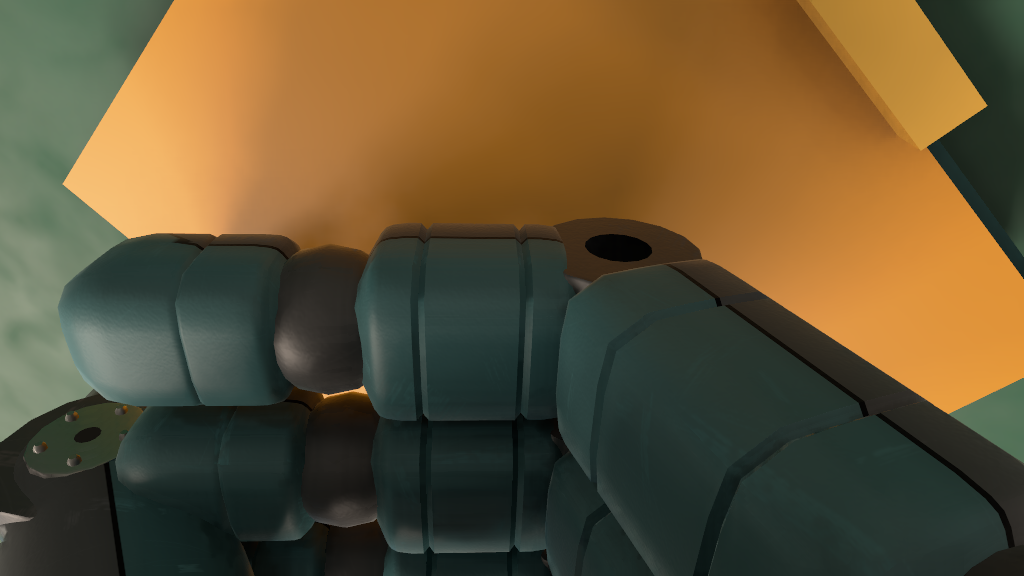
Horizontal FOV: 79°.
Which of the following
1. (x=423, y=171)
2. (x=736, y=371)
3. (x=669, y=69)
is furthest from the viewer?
(x=423, y=171)

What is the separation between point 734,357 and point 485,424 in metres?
0.046

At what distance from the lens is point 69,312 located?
0.270 feet

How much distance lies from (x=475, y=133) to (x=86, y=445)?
0.100 metres

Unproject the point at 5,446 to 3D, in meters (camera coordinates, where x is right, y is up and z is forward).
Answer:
(-0.087, -0.027, 0.106)

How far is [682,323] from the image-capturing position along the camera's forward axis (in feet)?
0.228

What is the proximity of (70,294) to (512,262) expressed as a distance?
59mm

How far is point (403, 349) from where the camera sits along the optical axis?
83 millimetres

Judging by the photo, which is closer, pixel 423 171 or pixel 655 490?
pixel 655 490

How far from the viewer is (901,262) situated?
149 millimetres

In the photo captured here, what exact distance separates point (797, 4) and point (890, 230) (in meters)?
0.057

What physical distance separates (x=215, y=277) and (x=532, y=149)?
0.086 meters

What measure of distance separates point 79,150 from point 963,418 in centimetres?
33.6

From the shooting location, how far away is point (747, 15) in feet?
0.424

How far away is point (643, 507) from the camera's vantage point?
0.223ft

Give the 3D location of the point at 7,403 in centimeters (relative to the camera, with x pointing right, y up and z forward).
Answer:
(-24.4, -5.6, 29.9)

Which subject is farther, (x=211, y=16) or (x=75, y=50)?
(x=75, y=50)

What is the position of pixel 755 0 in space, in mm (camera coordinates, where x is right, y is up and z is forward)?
(50, 59, 128)

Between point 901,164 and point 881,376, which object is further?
point 901,164

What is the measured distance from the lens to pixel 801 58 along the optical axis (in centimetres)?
13.1

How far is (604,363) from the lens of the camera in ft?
0.238

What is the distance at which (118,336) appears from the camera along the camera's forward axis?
0.268ft

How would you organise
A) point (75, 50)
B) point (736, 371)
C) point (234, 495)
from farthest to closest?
point (75, 50) > point (234, 495) > point (736, 371)
